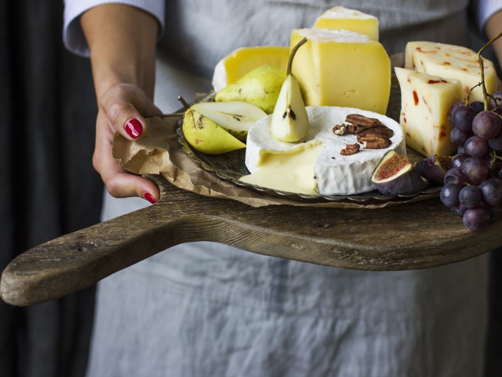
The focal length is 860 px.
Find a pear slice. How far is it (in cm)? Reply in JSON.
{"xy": [290, 107], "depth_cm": 70.4}
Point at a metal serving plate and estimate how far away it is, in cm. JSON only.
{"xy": [238, 169], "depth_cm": 71.4}
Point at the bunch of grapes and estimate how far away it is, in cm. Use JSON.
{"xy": [485, 157], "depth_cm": 68.0}
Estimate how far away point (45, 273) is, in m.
0.56
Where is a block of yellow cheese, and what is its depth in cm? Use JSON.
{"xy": [341, 69], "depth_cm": 77.4}
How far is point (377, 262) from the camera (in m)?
0.60
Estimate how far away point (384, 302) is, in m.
0.93
